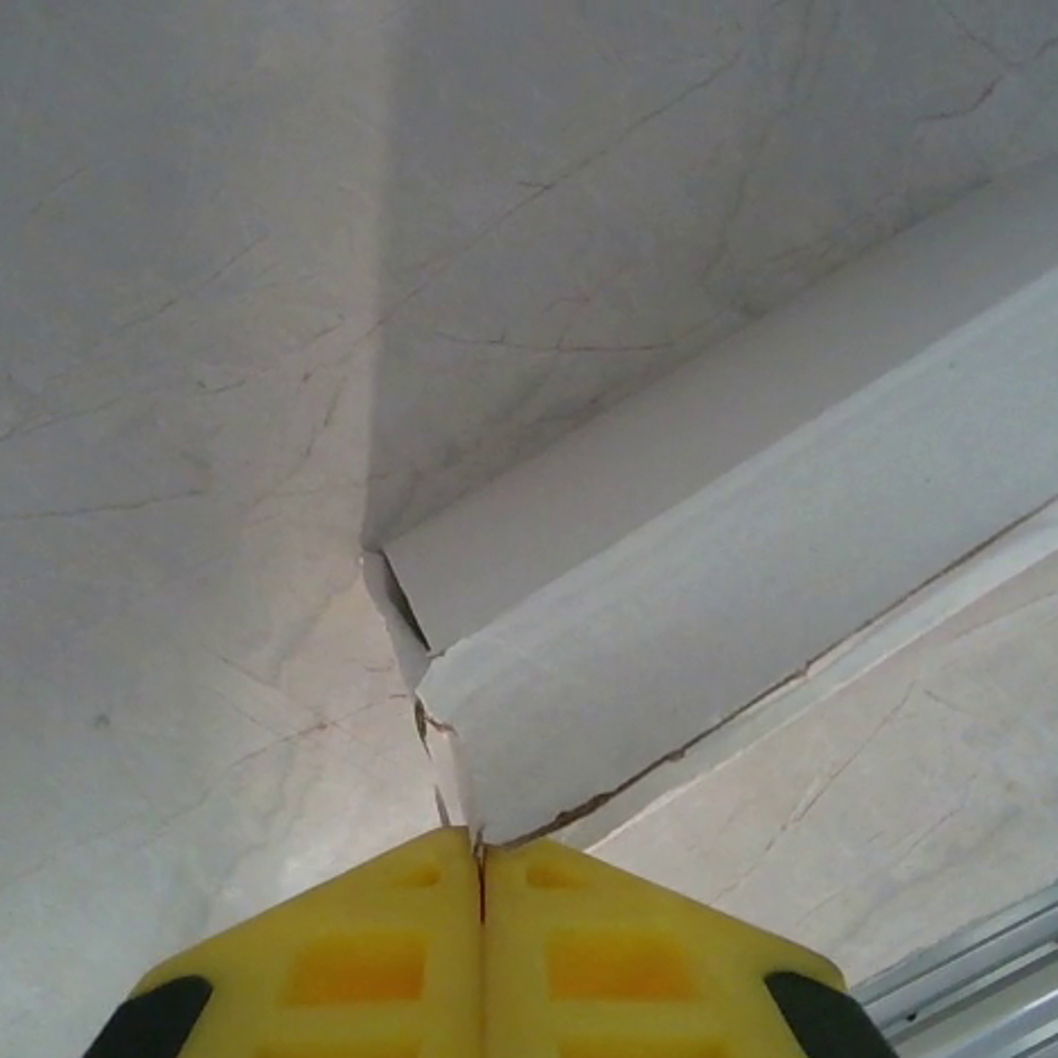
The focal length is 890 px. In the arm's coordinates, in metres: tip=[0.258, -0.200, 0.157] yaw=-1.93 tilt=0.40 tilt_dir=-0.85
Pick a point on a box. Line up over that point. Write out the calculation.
Box: pixel (783, 519)
Where the gripper would land: (372, 627)
Error right in the image ~ 0.039 m
Error up in the image ~ 0.036 m
Image right, in the arm's axes = (cos(yaw), sin(yaw)) = (cos(-1.93), sin(-1.93)) = (-0.352, -0.936)
Image up, in the arm's axes = (-sin(yaw), cos(yaw)) = (0.936, -0.352)
Move = error right * image right + error up * image up = 0.039 * (-0.352, -0.936) + 0.036 * (0.936, -0.352) = (0.020, -0.049) m
Target = tip + move = (0.258, -0.200) + (0.020, -0.049) = (0.278, -0.249) m
Length of the move = sqrt(0.020**2 + (-0.049)**2) = 0.053 m
Lined up already (within 0.02 m)? 0.053 >= 0.02, so no
